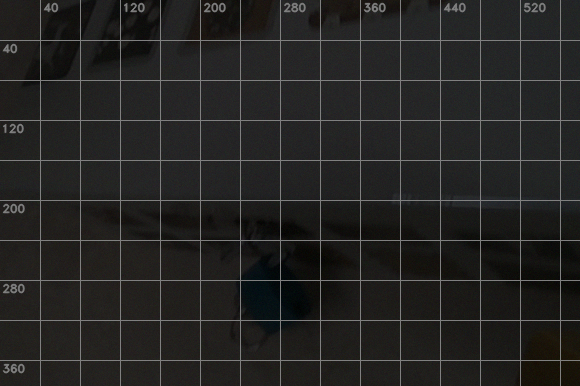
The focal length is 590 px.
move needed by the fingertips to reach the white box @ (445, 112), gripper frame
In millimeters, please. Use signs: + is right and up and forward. (45, 25, 41)
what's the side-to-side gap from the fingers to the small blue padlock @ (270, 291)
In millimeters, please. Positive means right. 16
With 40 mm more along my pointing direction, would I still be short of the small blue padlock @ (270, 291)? yes
